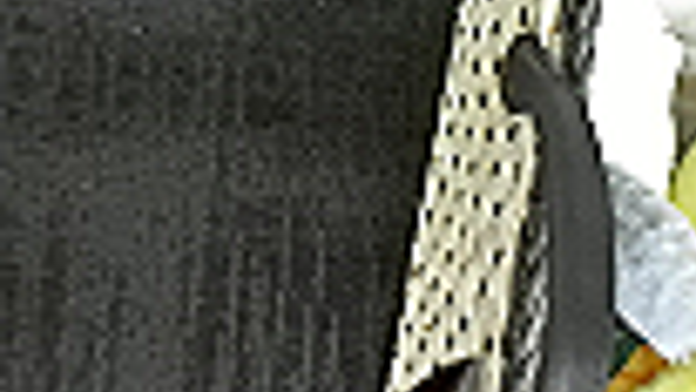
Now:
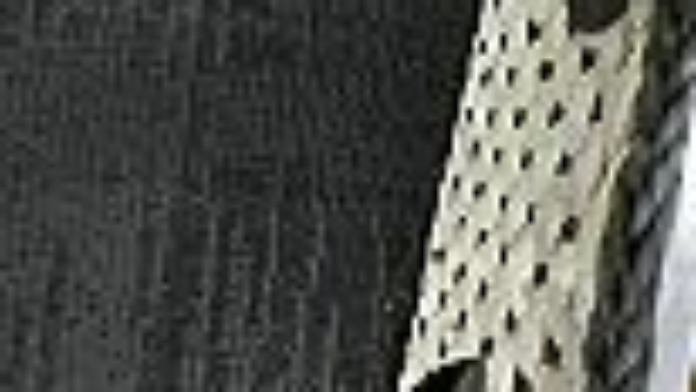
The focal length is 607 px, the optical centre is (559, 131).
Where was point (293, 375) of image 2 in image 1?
[304, 370]
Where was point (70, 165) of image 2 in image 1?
[124, 211]
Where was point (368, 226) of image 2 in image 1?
[361, 249]
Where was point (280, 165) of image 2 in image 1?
[288, 203]
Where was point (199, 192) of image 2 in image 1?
[224, 227]
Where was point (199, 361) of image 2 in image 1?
[229, 361]
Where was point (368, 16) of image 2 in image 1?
[357, 78]
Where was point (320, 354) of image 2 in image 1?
[324, 354]
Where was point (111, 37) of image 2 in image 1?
[153, 108]
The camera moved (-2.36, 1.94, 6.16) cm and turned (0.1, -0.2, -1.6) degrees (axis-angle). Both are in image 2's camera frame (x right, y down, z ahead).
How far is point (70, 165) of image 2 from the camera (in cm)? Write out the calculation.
Same point in image 1: (124, 211)
Lens distortion: small
Without the rotation = (124, 211) rotated by (-0.1, 0.2, 1.6) degrees = (125, 200)
Disparity in x = 125 - 70 = 55 px
Pixels from centre = 125 - 559 = -434 px
Depth = (focal length * move right - pixels from centre * move ahead) / disparity = (607 * (-2.36) - (-434) * 6.16) / 55 = (-1432.52 - (-2673.44)) / 55 = 1240.92 / 55 = 22.6 cm
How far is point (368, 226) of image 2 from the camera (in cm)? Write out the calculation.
Same point in image 1: (361, 249)
Lens distortion: small
Without the rotation = (361, 249) rotated by (-0.1, 0.2, 1.6) degrees = (360, 244)
Disparity in y = 244 - 226 = 18 px
Pixels from centre = 244 - 131 = 113 px
Depth = (focal length * move down - pixels from centre * move ahead) / disparity = (607 * 1.94 - 113 * 6.16) / 18 = (1177.58 - 696.08) / 18 = 481.5 / 18 = 26.8 cm
